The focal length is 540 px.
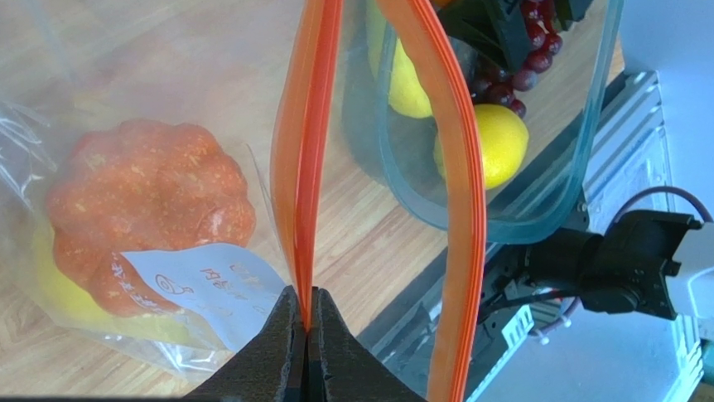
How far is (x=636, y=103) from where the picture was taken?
2.284 feet

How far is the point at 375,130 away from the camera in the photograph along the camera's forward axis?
1.067ft

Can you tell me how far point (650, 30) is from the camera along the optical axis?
2.237 ft

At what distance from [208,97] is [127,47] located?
0.181ft

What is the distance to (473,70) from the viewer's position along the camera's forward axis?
0.48m

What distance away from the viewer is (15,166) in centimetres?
26.5

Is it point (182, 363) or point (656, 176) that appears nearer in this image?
point (182, 363)

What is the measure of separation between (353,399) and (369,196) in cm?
35.4

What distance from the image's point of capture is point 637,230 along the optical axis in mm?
478

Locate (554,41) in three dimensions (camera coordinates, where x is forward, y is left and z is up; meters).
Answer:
(0.463, -0.160, 0.129)

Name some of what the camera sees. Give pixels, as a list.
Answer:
- orange pumpkin (145,209)
- yellow fruit (52,290)
- orange-red zipper (301,154)

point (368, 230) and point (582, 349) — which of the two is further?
point (582, 349)

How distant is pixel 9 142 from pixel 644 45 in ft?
2.30

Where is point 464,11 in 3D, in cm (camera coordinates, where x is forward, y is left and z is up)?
(35.7, -6.7, 12.1)

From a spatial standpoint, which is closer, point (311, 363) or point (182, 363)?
point (311, 363)

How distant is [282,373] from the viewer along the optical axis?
8.5 centimetres

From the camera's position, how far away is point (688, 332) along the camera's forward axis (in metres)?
0.91

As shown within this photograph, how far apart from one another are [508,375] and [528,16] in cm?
36.3
